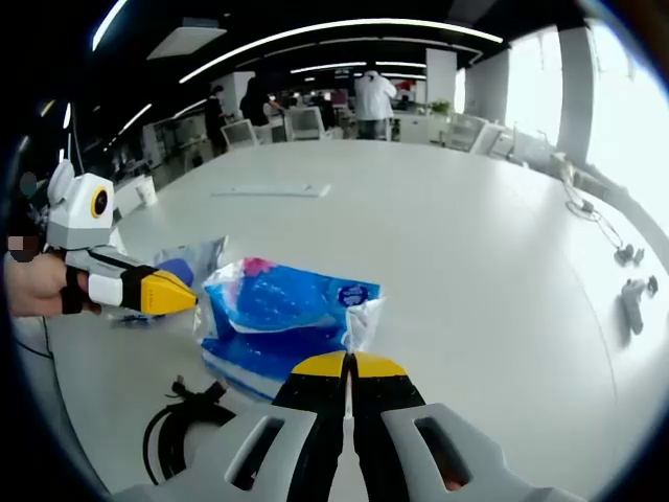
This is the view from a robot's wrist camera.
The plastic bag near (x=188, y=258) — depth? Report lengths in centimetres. It's 25.6 centimetres away.
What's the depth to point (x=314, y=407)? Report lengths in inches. Close to 2.5 inches.
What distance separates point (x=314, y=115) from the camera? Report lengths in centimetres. Maybe 209.9 centimetres.
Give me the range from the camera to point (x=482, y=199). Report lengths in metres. The camera is 0.381 metres from point (x=482, y=199).
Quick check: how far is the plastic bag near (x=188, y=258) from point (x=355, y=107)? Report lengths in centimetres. That's roughly 268.6 centimetres.
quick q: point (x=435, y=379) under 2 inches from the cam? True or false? False.
